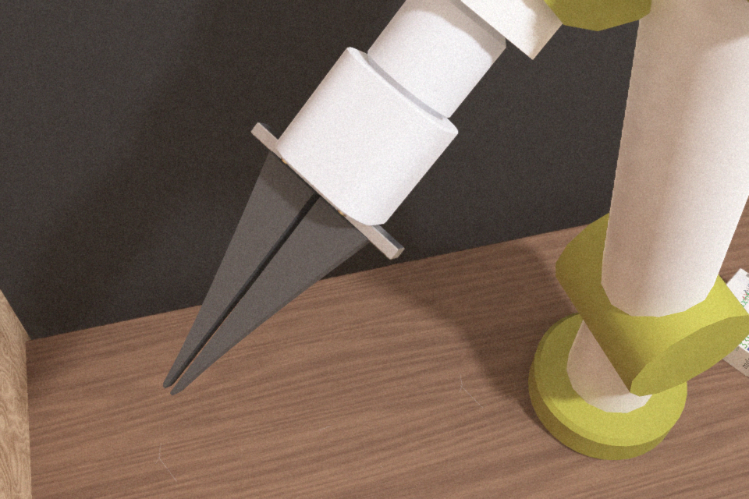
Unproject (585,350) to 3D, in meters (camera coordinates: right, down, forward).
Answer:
(0.150, 0.072, 0.624)

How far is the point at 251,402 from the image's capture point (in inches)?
27.14

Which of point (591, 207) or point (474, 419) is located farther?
point (591, 207)

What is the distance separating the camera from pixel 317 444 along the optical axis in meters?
0.671

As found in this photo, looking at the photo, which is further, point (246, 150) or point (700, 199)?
point (246, 150)

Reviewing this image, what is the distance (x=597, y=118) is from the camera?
772 millimetres

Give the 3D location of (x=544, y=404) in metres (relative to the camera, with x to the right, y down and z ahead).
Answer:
(0.129, 0.117, 0.661)

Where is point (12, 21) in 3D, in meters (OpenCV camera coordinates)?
(-0.223, -0.141, 0.541)

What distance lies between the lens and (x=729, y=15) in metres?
0.326

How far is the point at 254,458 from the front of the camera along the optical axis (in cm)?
66.3

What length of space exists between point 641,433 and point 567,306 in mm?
138

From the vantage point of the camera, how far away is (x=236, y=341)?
413 mm

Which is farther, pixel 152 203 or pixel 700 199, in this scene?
pixel 152 203

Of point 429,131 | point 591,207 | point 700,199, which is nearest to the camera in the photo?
point 429,131

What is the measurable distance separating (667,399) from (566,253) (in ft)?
0.529

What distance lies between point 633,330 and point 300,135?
0.276 metres

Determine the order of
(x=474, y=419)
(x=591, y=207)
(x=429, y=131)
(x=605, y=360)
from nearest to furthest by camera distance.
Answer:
1. (x=429, y=131)
2. (x=605, y=360)
3. (x=474, y=419)
4. (x=591, y=207)

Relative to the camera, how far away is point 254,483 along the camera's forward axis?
652 millimetres

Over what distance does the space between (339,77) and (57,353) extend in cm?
45.2

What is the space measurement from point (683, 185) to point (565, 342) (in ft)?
0.939

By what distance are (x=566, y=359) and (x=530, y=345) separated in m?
0.050

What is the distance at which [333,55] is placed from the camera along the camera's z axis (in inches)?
24.88

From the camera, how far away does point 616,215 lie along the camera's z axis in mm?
487
